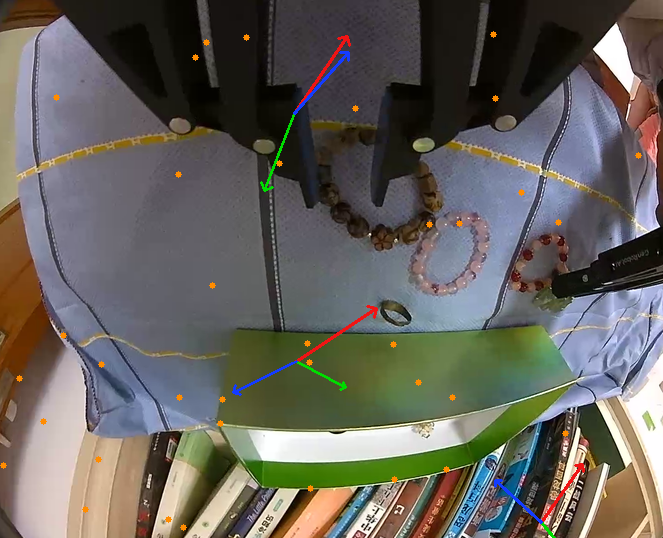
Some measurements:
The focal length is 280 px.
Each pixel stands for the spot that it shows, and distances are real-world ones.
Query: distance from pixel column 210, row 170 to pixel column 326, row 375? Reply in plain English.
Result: Close to 13.1 cm.
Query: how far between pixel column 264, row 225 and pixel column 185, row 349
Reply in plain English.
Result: Close to 13.1 cm.
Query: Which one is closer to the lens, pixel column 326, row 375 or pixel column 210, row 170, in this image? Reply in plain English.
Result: Going with pixel column 210, row 170.
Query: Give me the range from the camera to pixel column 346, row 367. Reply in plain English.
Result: Around 16.6 cm.
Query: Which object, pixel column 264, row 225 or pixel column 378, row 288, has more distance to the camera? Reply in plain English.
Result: It's pixel column 378, row 288.
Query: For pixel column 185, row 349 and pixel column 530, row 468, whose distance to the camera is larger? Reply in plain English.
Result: I think pixel column 530, row 468.
